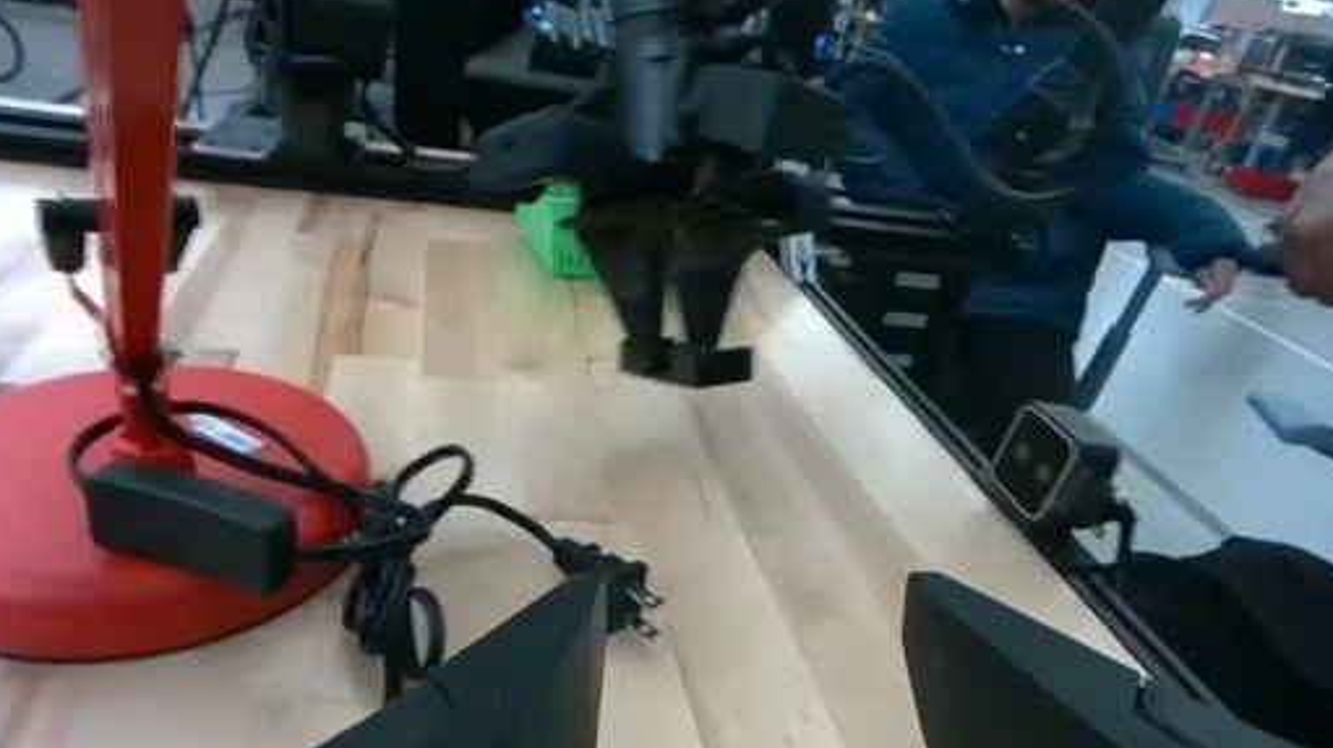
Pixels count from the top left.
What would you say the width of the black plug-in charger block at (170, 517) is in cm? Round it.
Around 3 cm.

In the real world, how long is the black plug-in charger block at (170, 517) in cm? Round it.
Around 6 cm.

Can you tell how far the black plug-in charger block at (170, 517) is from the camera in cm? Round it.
Around 24 cm.

